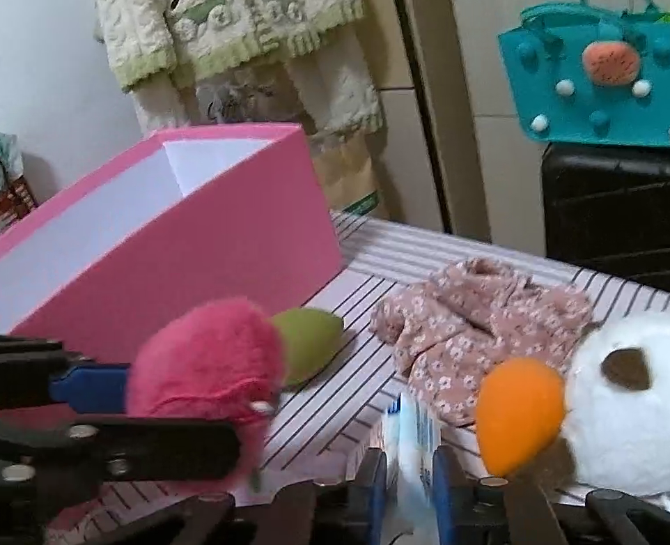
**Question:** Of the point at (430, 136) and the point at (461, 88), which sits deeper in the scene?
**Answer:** The point at (461, 88)

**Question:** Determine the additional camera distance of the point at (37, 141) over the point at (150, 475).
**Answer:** 1.195 meters

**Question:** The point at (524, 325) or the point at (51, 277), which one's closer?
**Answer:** The point at (524, 325)

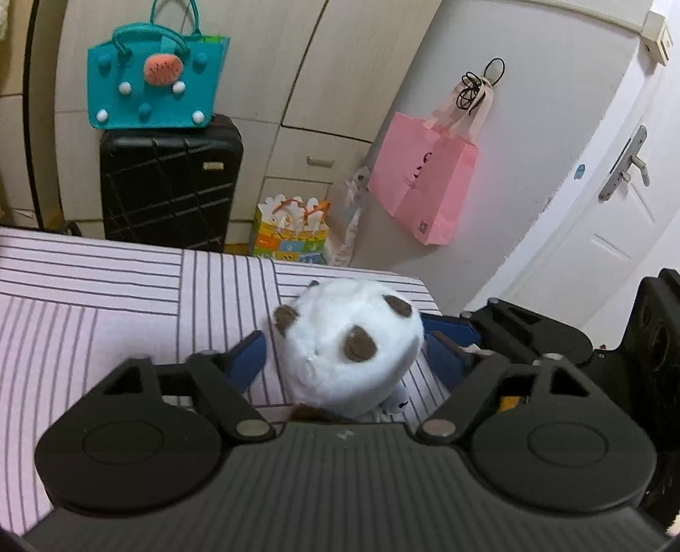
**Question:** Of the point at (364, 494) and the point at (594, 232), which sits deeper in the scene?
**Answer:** The point at (594, 232)

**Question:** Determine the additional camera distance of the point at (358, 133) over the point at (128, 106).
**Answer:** 0.514 meters

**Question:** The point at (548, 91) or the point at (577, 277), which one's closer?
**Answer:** The point at (548, 91)

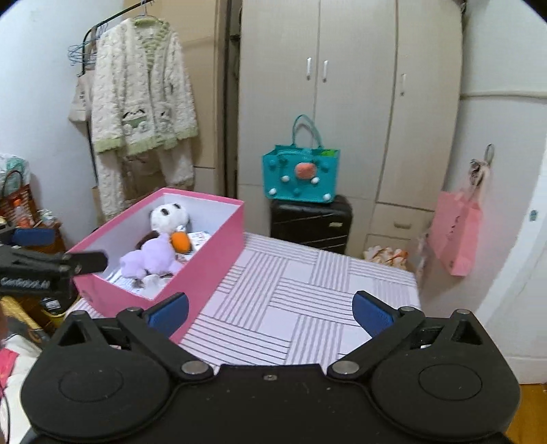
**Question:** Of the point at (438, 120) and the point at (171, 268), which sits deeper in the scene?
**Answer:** The point at (438, 120)

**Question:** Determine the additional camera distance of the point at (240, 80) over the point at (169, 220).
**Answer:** 0.521 meters

